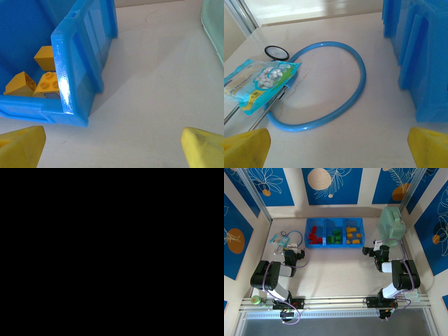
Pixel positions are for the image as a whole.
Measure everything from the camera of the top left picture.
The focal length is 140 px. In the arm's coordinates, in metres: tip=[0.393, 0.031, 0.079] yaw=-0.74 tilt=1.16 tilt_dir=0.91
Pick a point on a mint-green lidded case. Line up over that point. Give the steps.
Mint-green lidded case: at (214, 31)
Spot straight below the gripper: (123, 155)
Error right in the image ≈ 0.146 m
Error up in the image ≈ 0.158 m
Image right, in the arm's axes = (cos(yaw), sin(yaw)) = (cos(-0.74), sin(-0.74)) = (0.738, -0.674)
Image up, in the arm's axes = (-sin(yaw), cos(yaw)) = (0.674, 0.738)
Move = error right × image right + error up × image up = 0.146 × (0.738, -0.674) + 0.158 × (0.674, 0.738) = (0.214, 0.018) m
New position = tip + move = (0.393, 0.031) + (0.214, 0.018) = (0.607, 0.049) m
Distance to move = √(0.214² + 0.018²) = 0.215 m
Lined up already (within 0.02 m)? 0.215 ≥ 0.02, so no
